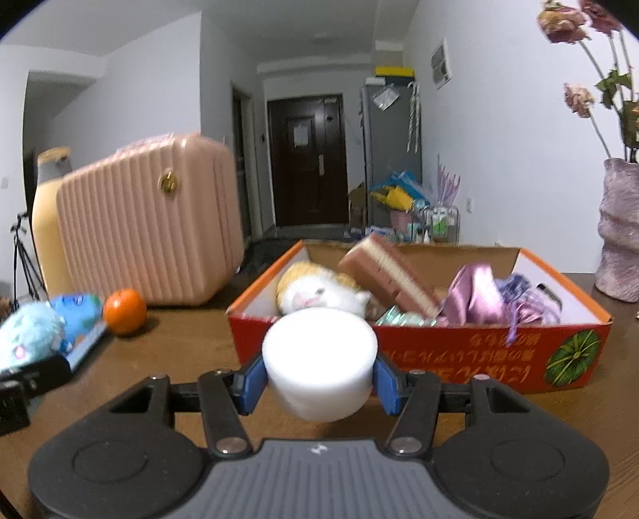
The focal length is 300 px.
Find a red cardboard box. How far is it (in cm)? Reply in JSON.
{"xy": [546, 357], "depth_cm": 18.0}
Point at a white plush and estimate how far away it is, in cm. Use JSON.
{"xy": [314, 290], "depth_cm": 23.7}
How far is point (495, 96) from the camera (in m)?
1.020
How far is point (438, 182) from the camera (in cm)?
215.3
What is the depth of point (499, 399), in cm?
7.6
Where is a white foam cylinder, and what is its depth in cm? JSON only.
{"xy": [318, 353], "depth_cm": 12.5}
